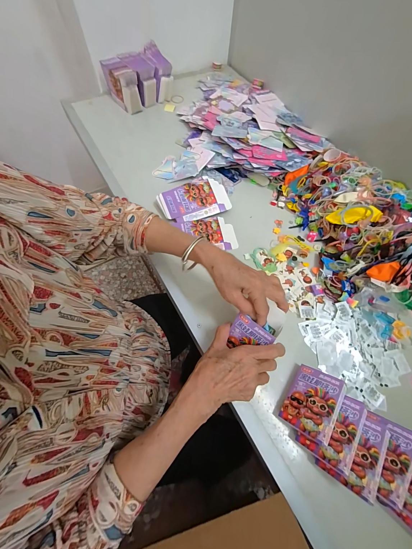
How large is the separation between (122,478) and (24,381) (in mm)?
177

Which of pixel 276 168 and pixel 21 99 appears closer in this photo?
pixel 276 168

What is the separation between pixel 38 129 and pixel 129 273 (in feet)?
2.259

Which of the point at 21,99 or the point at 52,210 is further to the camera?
the point at 21,99

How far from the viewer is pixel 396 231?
1.363 feet

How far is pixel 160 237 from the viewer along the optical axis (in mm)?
342

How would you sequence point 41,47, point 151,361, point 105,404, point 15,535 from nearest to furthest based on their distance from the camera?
point 15,535
point 105,404
point 151,361
point 41,47

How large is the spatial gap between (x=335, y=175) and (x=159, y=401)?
61.2 cm

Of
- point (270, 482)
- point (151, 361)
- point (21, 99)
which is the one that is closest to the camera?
point (270, 482)

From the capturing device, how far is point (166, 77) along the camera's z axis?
2.206ft

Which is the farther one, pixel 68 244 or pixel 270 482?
pixel 270 482

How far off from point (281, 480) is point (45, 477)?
0.296 meters

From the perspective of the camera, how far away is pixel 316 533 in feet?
0.950

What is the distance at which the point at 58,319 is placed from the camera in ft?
0.751

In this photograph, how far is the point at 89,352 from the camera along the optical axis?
25.6 centimetres

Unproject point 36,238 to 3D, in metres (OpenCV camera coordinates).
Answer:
(-0.169, -0.036, 0.220)

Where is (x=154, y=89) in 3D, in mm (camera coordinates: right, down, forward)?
(-156, -556, 662)

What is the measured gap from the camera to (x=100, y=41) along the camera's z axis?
79.6cm

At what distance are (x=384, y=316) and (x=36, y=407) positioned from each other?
542 millimetres

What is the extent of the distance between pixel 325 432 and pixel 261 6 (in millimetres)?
884

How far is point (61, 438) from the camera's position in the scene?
219 millimetres

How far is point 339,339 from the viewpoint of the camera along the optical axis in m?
0.397

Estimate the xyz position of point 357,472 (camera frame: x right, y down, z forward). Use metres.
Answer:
(0.195, 0.254, 0.283)
